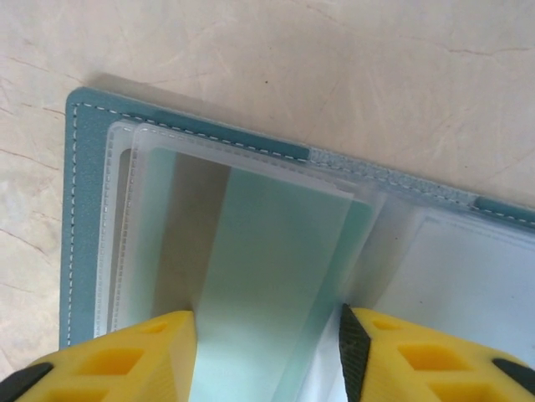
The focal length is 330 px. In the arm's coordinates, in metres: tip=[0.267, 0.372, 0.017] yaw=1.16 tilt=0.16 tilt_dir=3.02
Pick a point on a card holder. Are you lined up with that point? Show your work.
Card holder: at (84, 209)
Where the gripper would land: (268, 326)
Offset right in the picture ≈ -0.050 m
Offset up in the picture ≈ 0.034 m
Picture right, in the arm's axes = (cos(yaw), sin(yaw)) = (cos(1.16), sin(1.16)) = (0.399, 0.917)
Picture up, in the arm's axes = (-sin(yaw), cos(yaw)) = (-0.917, 0.399)
Move = offset right * picture right + offset up * picture up = -0.050 * (0.399, 0.917) + 0.034 * (-0.917, 0.399) = (-0.051, -0.032) m
New position = tip + move = (0.267, 0.372) + (-0.051, -0.032) = (0.216, 0.340) m
Length of the move = sqrt((-0.051)^2 + (-0.032)^2) = 0.060 m
Lined up (within 0.02 m)? 0.060 >= 0.02, so no
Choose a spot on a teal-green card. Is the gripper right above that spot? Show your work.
Teal-green card: at (276, 251)
Where the gripper would land: (268, 326)
Offset right in the picture ≈ 0.002 m
Offset up in the picture ≈ 0.025 m
Picture right, in the arm's axes = (cos(yaw), sin(yaw)) = (cos(1.16), sin(1.16)) = (0.399, 0.917)
Picture up, in the arm's axes = (-sin(yaw), cos(yaw)) = (-0.917, 0.399)
Move = offset right * picture right + offset up * picture up = 0.002 * (0.399, 0.917) + 0.025 * (-0.917, 0.399) = (-0.022, 0.012) m
New position = tip + move = (0.267, 0.372) + (-0.022, 0.012) = (0.245, 0.384) m
Length of the move = sqrt((-0.022)^2 + 0.012^2) = 0.025 m
Lined up (within 0.02 m)? 0.025 >= 0.02, so no
